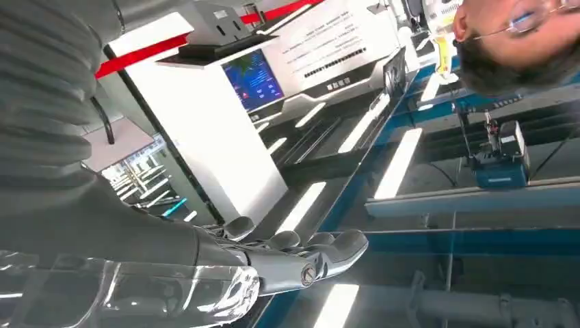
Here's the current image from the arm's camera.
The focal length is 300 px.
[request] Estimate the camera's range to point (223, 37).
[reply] 117.3 centimeters from the camera.
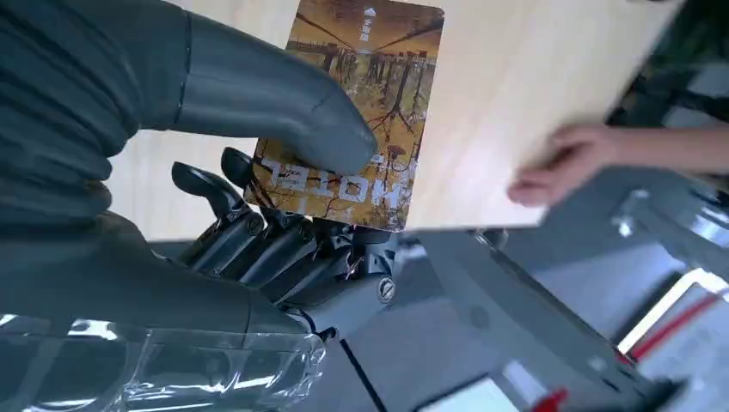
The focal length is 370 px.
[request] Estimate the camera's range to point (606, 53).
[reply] 44.7 centimeters from the camera.
